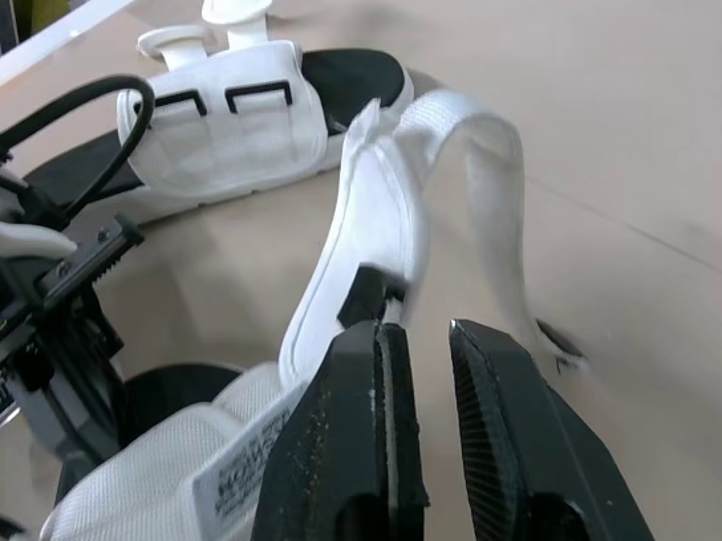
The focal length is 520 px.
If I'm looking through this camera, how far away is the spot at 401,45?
Somewhere near 34.2 cm.
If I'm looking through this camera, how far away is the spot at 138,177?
Somewhere near 28.5 cm.
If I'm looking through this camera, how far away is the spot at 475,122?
Somewhere near 12.2 cm.
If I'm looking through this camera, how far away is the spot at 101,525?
Somewhere near 12.8 cm.
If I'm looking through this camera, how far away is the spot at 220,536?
Somewhere near 11.9 cm.
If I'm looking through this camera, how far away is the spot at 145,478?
Somewhere near 14.2 cm.
